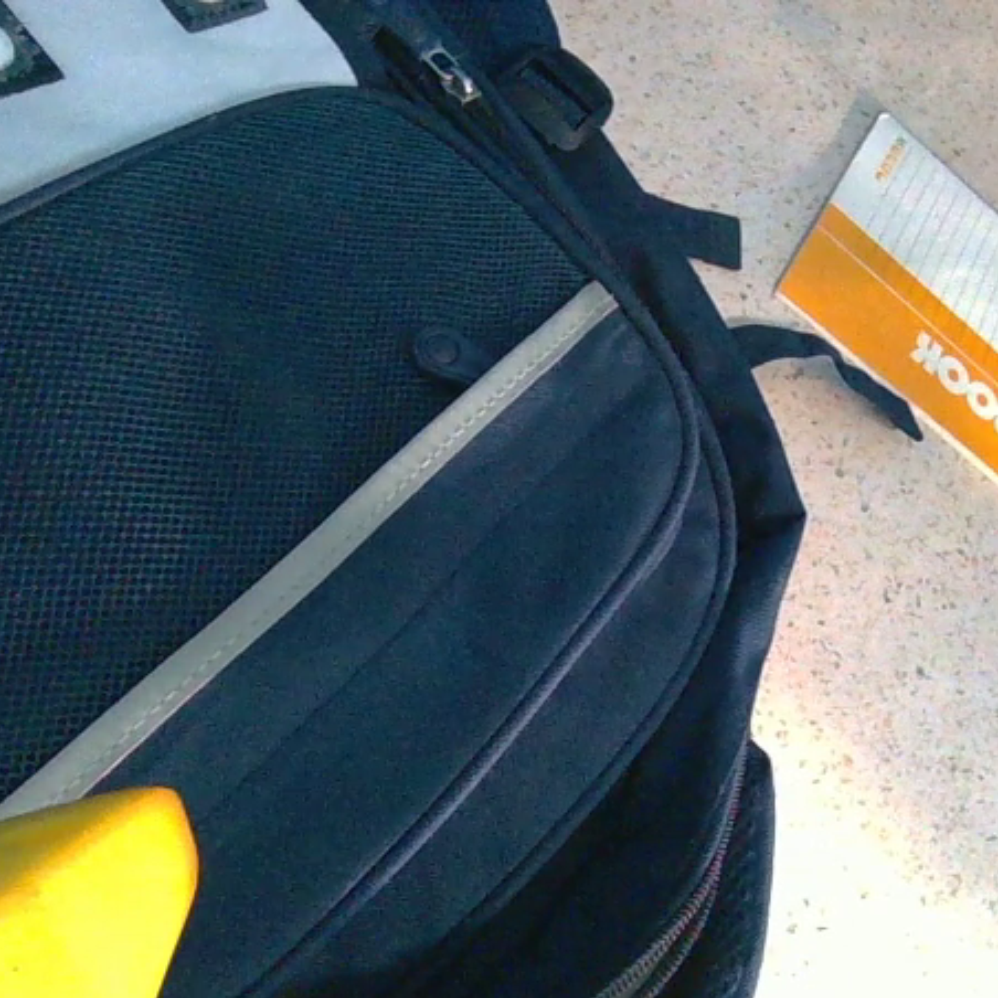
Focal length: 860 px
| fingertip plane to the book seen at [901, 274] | 0.337 m. |
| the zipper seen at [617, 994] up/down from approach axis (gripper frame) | 0.101 m down. |
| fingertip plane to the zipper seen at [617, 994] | 0.052 m. |
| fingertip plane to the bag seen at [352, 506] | 0.107 m. |
